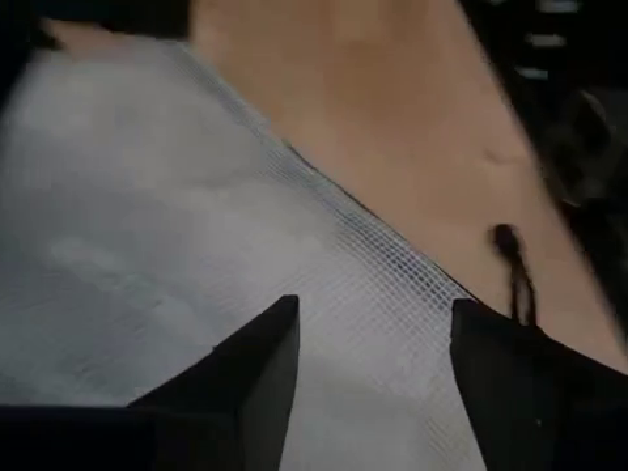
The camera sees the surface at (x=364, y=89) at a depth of 30.0 centimeters.
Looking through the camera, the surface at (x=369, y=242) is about 21.0 centimeters away.
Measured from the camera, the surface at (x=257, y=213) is 22.0 centimeters away.
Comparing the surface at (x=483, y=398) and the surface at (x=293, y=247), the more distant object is the surface at (x=293, y=247).
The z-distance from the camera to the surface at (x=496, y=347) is 7.4 centimeters.
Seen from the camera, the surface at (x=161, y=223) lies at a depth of 21.3 centimeters.
